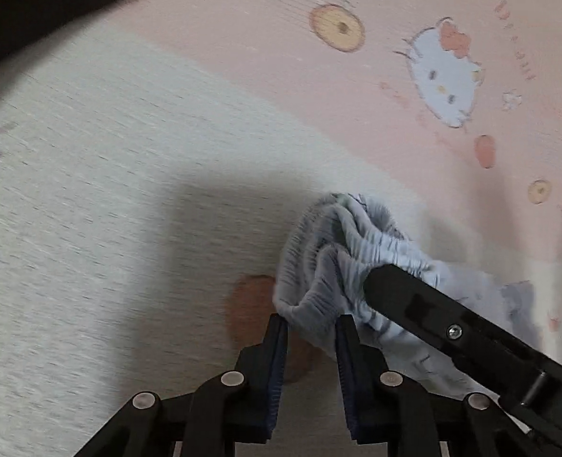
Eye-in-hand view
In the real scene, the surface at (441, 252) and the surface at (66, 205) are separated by 28 cm, point to point.
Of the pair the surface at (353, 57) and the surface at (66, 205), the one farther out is the surface at (353, 57).
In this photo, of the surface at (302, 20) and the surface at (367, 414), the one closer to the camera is the surface at (367, 414).
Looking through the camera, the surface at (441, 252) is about 24 cm away.
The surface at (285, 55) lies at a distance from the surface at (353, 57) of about 10 cm.
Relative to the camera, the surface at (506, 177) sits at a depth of 44 cm.
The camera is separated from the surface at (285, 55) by 23 cm.
